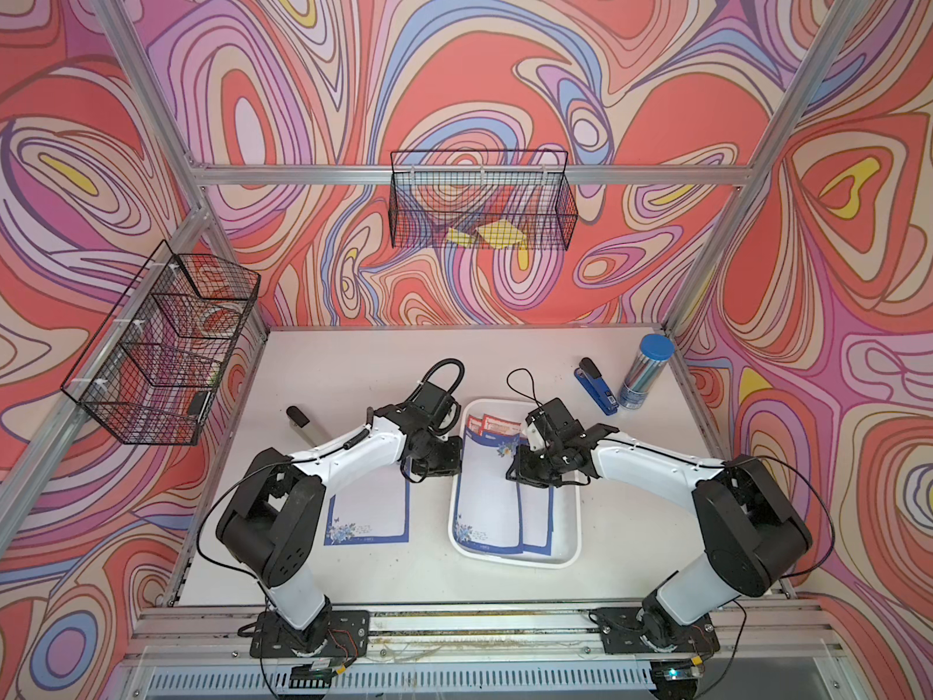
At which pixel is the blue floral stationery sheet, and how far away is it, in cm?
(365, 510), 89.6 cm
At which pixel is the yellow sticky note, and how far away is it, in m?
(499, 233), 0.926 m
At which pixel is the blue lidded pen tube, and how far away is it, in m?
(655, 349), 0.926 m
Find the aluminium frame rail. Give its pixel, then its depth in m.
(202, 174), 0.890 m
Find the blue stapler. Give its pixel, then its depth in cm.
(602, 392), 104.7 cm
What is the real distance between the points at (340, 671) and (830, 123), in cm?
126.6
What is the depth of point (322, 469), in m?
0.500
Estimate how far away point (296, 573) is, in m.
0.500
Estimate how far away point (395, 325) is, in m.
1.266
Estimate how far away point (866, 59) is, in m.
0.686
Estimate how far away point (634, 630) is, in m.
0.745
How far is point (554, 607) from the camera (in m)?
0.784
